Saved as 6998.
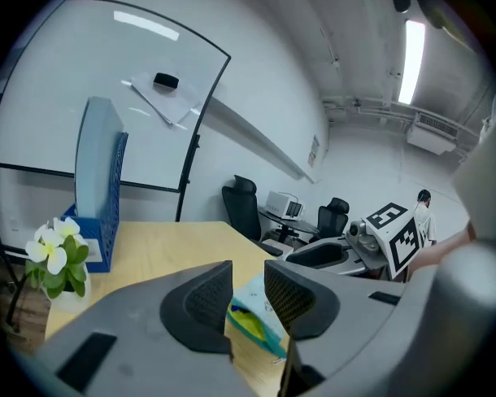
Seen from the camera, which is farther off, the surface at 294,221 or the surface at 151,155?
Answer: The surface at 294,221
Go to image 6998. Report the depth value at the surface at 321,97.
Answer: 1.82 m
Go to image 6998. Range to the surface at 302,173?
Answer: 2.21 m
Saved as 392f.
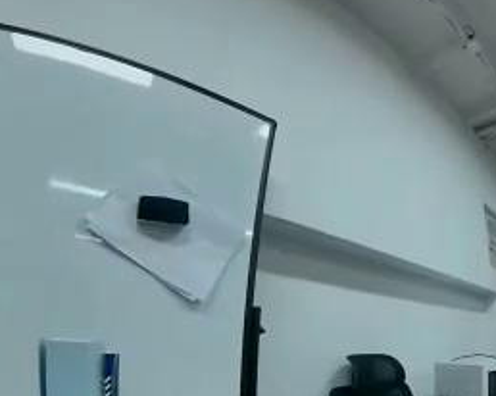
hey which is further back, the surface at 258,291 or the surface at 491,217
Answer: The surface at 491,217
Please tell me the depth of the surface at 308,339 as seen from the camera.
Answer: 1.02 m
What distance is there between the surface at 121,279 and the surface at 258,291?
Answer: 0.54 m
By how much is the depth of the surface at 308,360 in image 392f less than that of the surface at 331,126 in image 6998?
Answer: 1.56 m
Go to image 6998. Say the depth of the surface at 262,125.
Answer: 1.06 m
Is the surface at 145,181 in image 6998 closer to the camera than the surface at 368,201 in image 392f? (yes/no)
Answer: Yes
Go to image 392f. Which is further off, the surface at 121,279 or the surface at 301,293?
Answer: The surface at 301,293
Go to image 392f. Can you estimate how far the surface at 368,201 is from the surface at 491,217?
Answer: 1.59 m
